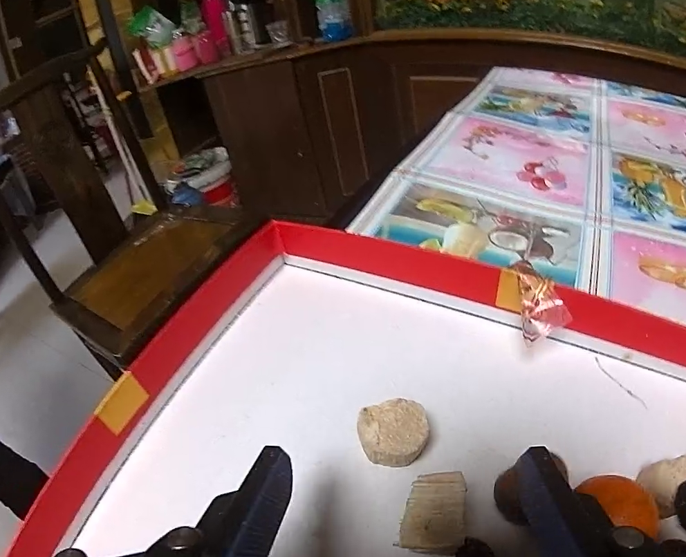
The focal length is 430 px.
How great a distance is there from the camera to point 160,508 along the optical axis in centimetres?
14.3

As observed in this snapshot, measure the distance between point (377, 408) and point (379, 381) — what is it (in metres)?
0.029

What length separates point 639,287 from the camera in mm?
199

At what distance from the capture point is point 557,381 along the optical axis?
0.159 meters

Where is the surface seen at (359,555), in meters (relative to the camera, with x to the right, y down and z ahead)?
(0.003, 0.091, 0.120)

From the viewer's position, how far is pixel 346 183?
152.8 cm

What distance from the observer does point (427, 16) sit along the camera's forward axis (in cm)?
113.5

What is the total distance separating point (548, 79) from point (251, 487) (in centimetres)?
58.1

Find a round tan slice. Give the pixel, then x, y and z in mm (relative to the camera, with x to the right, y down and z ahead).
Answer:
[395,430], at (17, 53, 140)

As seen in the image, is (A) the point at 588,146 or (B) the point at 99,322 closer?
(A) the point at 588,146

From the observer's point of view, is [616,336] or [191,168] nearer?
[616,336]

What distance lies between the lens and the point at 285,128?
55.25 inches

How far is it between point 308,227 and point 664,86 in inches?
47.34

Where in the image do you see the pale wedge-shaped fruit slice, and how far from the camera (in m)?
[435,513], 0.104 m

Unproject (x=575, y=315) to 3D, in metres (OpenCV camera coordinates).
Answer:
(0.100, 0.014, 0.165)

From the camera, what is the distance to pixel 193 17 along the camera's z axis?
5.081 feet

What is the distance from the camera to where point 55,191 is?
0.790 metres

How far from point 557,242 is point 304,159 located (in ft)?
4.282

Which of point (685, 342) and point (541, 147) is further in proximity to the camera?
point (541, 147)

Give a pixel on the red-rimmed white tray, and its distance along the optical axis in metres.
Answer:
[341, 358], 0.187 metres
